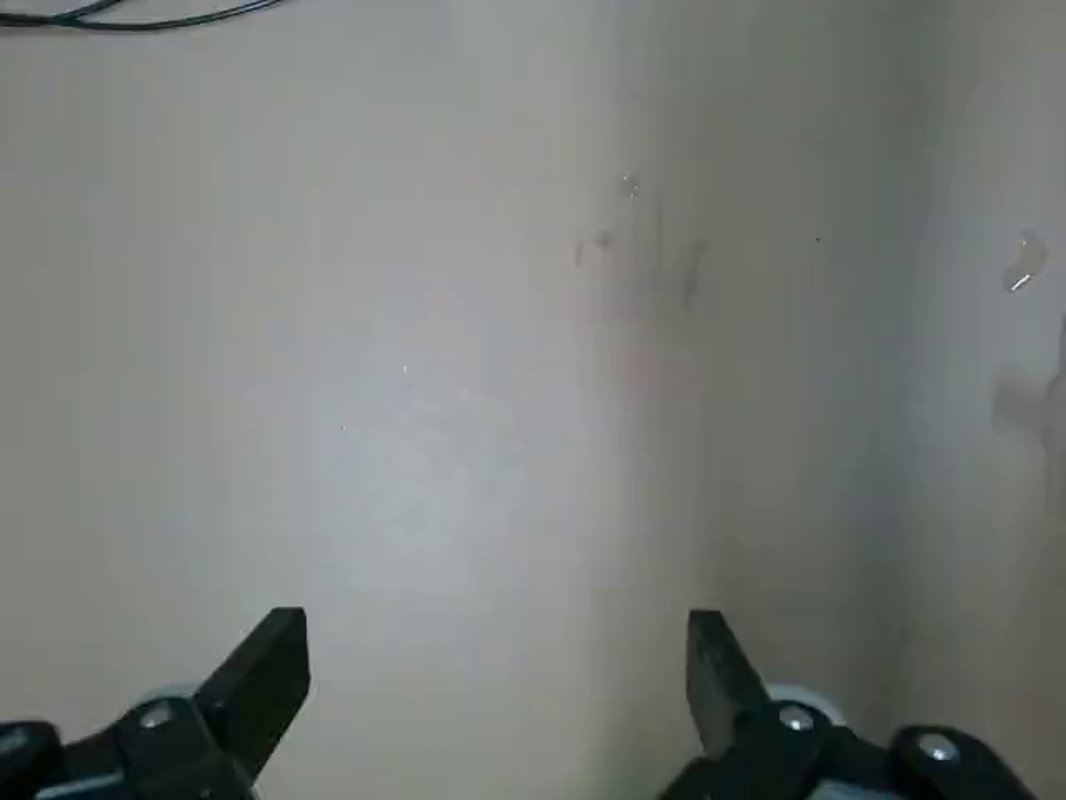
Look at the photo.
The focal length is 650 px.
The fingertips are 45.1 centimeters off the table.
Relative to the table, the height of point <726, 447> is 0.0 centimeters.
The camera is 59.7 centimeters above the table.
